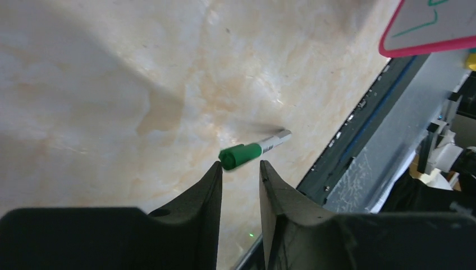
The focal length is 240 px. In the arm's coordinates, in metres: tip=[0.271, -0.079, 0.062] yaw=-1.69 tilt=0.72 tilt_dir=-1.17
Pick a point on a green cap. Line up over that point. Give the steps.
Green cap: pixel (237, 154)
Spot straight below the gripper: (199, 131)
Offset right in the image ~ -0.006 m, ignoring height (the point only appears right of the landing spot because of the viewpoint)
Offset up in the image ~ 0.012 m, ignoring height (the point only appears below the landing spot because of the viewpoint)
Image right, in the arm's axes = (cos(yaw), sin(yaw)) = (cos(-1.69), sin(-1.69)) = (-0.119, -0.993)
Image up, in the arm's axes = (-sin(yaw), cos(yaw)) = (0.993, -0.119)
Move = offset right * image right + offset up * image up = -0.006 * (-0.119, -0.993) + 0.012 * (0.993, -0.119) = (0.013, 0.005) m
Goal = tip + move = (0.271, -0.079) + (0.013, 0.005) = (0.284, -0.074) m
Distance to move = sqrt(0.013**2 + 0.005**2) = 0.014 m
Lined up to begin with (within 0.02 m)? 0.014 < 0.02, so yes
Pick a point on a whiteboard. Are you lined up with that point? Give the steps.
Whiteboard: pixel (431, 25)
Spot straight below the gripper: (199, 131)
Offset right in the image ~ 0.179 m
Offset up in the image ~ 0.070 m
Image right, in the arm's axes = (cos(yaw), sin(yaw)) = (cos(-1.69), sin(-1.69)) = (-0.119, -0.993)
Image up, in the arm's axes = (-sin(yaw), cos(yaw)) = (0.993, -0.119)
Move = offset right * image right + offset up * image up = 0.179 * (-0.119, -0.993) + 0.070 * (0.993, -0.119) = (0.048, -0.186) m
Goal = tip + move = (0.271, -0.079) + (0.048, -0.186) = (0.319, -0.265) m
Distance to move = sqrt(0.048**2 + (-0.186)**2) = 0.192 m
Lined up (within 0.02 m)? 0.192 >= 0.02, so no
